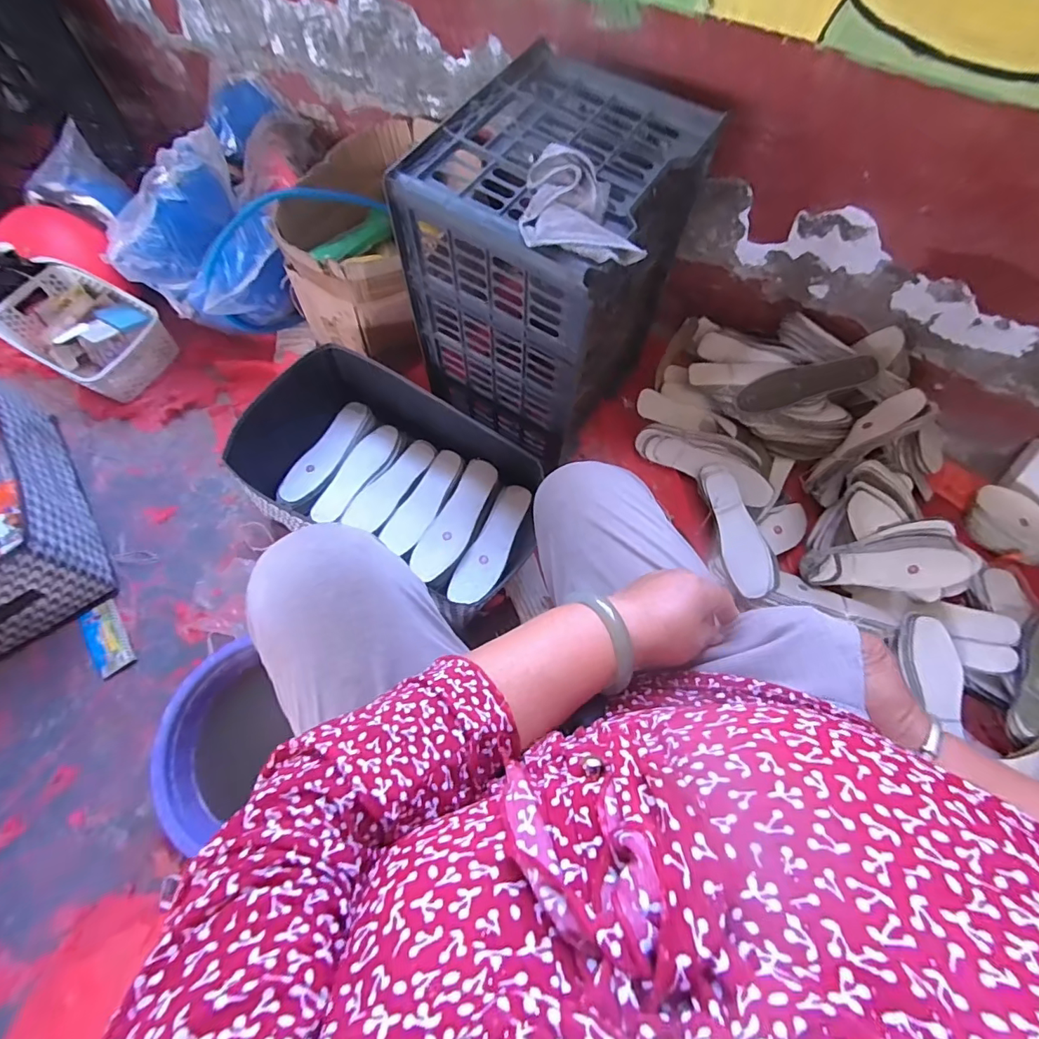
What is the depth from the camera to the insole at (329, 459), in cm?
90.0
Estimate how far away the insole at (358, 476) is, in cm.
88.8
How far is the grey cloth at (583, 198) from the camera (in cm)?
52.8
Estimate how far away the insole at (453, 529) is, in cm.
82.6
